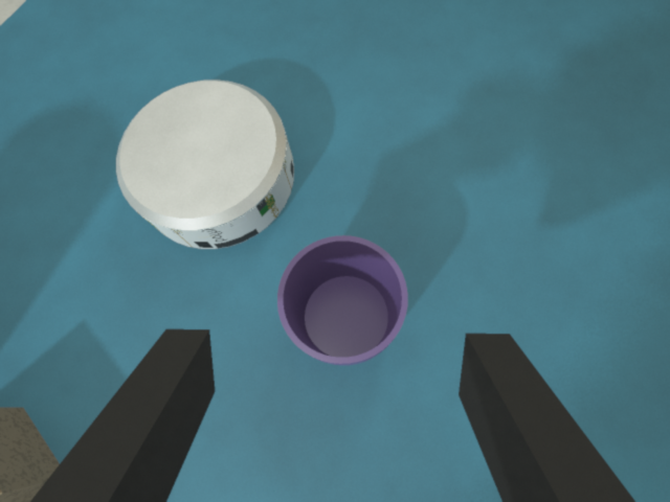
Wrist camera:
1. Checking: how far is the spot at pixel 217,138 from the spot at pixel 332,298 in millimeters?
96 millimetres
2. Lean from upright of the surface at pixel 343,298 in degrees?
90°
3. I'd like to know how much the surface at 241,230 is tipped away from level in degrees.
90°
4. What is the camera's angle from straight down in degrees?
19°
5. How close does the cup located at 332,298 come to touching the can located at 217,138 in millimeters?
38 millimetres
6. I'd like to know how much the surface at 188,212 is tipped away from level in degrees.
1°
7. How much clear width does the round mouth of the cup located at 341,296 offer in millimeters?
46 millimetres
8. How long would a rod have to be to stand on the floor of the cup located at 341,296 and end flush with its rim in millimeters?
42 millimetres
